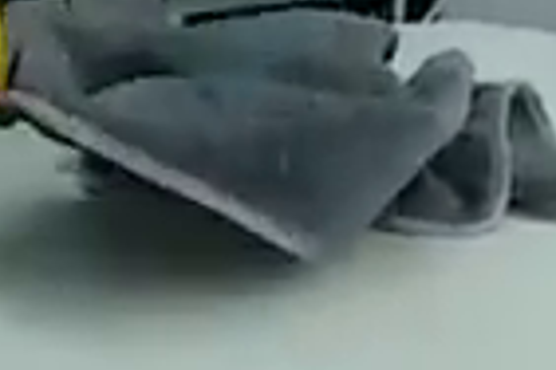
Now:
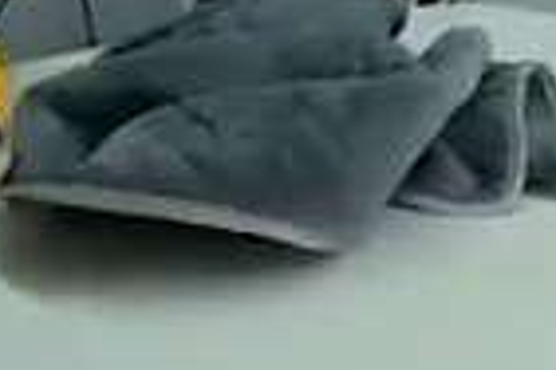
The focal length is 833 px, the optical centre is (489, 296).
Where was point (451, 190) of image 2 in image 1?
[438, 213]
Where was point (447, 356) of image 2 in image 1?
out of view
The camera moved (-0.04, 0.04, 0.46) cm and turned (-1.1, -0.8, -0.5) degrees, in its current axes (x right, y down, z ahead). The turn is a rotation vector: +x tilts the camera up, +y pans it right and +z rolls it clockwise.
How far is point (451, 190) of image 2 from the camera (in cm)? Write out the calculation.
In image 1: (438, 213)
Lens distortion: small
Corrected for the turn = (438, 213) rotated by (1.1, 0.8, 0.5) degrees = (450, 196)
Shift in y = 196 − 190 = 6 px, too small to triangulate
Depth ≈ 38.6 cm
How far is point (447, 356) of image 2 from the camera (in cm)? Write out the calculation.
In image 1: out of view, so can't triangulate
Depth ≈ 26.8 cm
